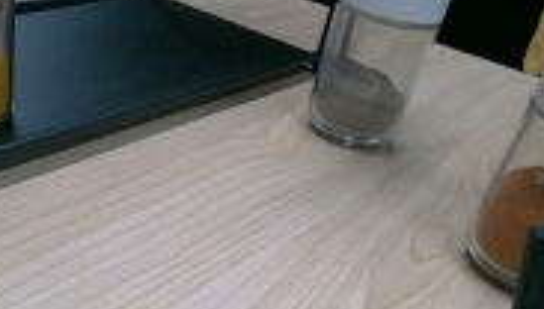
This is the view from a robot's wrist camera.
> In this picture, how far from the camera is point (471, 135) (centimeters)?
56.2 centimeters
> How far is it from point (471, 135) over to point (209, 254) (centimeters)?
30.6 centimeters
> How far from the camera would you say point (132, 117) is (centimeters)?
42.4 centimeters
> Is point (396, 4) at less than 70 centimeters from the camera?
yes
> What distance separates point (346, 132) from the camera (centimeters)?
48.4 centimeters
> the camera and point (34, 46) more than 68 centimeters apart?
no
